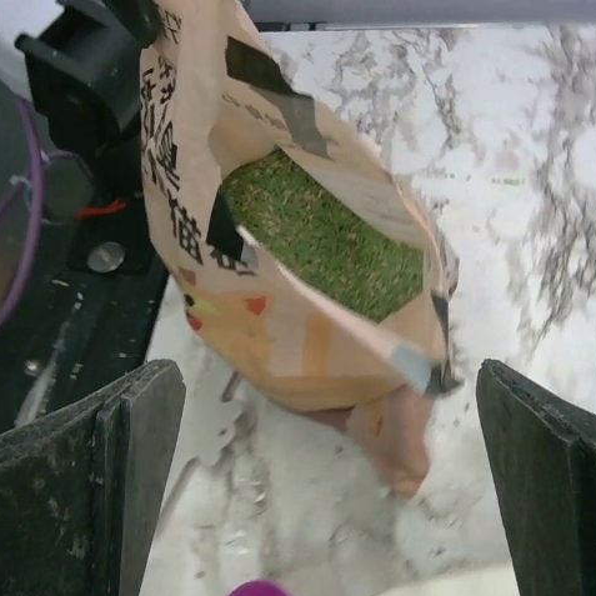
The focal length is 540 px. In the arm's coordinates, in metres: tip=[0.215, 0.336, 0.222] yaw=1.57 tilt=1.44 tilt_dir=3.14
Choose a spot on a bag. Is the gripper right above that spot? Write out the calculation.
Bag: at (253, 324)
Spot straight below the gripper: (349, 521)
Offset right in the picture: about -0.043 m
Offset up in the picture: about 0.069 m
Picture right, in the arm's axes = (cos(yaw), sin(yaw)) = (cos(1.57), sin(1.57)) = (0.001, 1.000)
Picture up, in the arm's axes = (-sin(yaw), cos(yaw)) = (-1.000, 0.001)
Move = offset right * picture right + offset up * picture up = -0.043 * (0.001, 1.000) + 0.069 * (-1.000, 0.001) = (-0.069, -0.043) m
Target = tip + move = (0.215, 0.336) + (-0.069, -0.043) = (0.146, 0.293) m
Distance to move = sqrt((-0.069)^2 + (-0.043)^2) = 0.081 m
Lined up (within 0.02 m)? 0.081 >= 0.02, so no
